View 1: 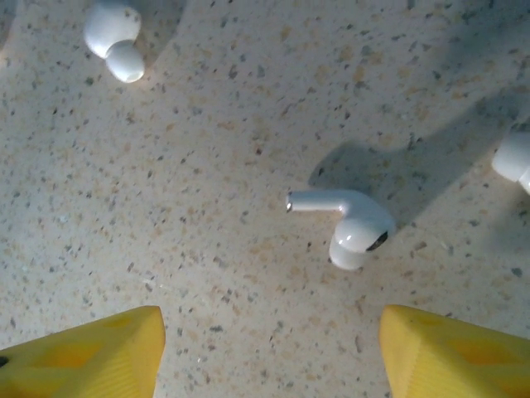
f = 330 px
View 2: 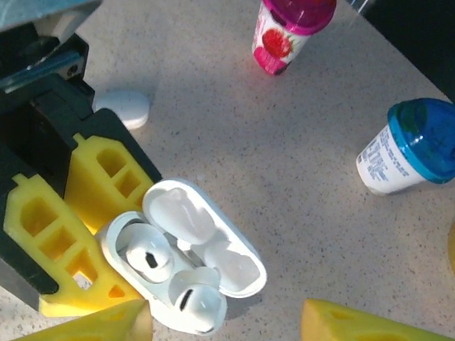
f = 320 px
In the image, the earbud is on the left.
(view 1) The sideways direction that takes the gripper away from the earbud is right.
